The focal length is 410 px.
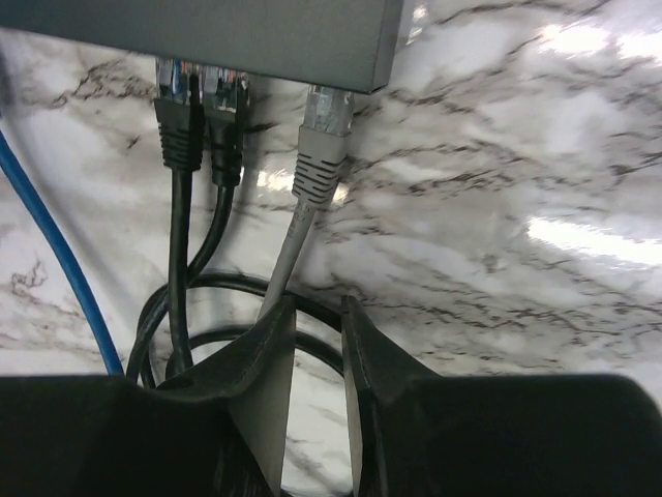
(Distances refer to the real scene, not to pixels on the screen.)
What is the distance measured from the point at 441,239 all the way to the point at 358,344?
0.051 meters

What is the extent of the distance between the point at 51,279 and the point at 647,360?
24.6cm

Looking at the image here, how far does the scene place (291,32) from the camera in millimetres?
92

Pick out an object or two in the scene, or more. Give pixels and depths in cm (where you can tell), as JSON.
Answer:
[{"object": "grey plug", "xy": [323, 140], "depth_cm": 11.3}, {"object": "grey cable", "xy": [284, 259]}, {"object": "switch", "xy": [207, 36], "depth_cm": 9.8}]

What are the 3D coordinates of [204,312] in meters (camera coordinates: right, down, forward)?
(-0.056, 0.026, 0.174)

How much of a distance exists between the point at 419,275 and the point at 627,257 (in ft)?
0.198

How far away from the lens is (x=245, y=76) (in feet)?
0.386

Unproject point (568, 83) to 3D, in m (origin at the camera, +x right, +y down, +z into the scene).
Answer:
(0.060, -0.043, 0.102)

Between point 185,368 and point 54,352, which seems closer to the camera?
point 185,368

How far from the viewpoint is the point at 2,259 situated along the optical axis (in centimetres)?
19.9

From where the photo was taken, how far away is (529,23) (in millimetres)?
99

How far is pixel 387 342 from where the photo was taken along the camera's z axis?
9.7 cm

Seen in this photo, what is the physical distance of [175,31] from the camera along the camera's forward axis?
0.100 metres

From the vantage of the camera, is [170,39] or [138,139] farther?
[138,139]

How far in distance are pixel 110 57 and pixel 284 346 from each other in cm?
11.2

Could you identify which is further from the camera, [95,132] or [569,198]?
[95,132]

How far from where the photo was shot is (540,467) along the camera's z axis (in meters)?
0.029

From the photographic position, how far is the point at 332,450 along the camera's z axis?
190mm
